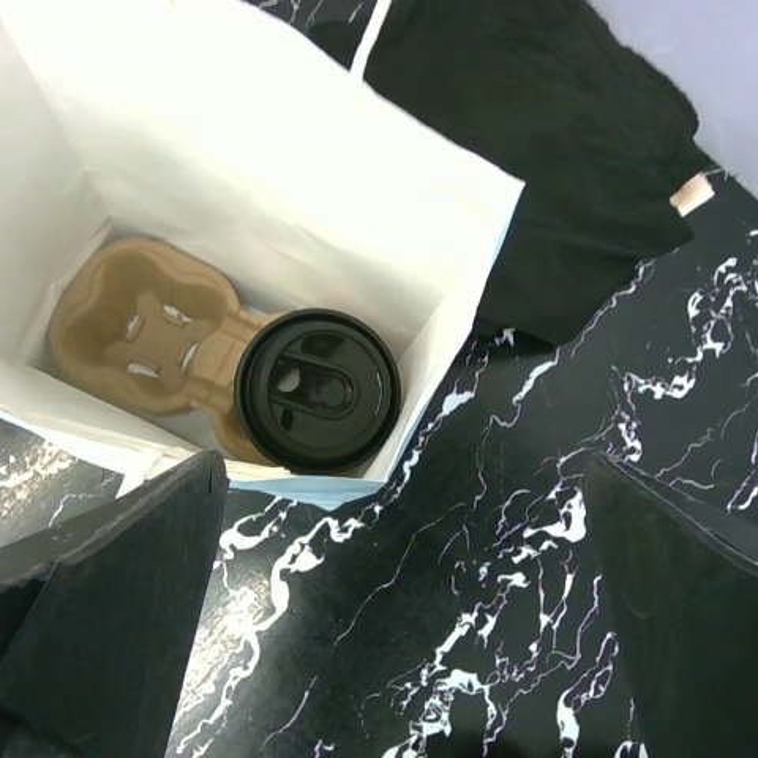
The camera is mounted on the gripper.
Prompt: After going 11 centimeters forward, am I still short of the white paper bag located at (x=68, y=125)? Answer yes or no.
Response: yes

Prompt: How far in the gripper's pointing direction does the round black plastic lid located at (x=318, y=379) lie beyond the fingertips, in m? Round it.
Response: about 0.13 meters

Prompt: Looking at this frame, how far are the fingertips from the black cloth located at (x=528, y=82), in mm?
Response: about 416 millimeters

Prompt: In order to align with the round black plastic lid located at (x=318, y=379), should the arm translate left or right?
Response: left

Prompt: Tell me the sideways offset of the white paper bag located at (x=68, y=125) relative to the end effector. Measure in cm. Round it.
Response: 16 centimeters to the left

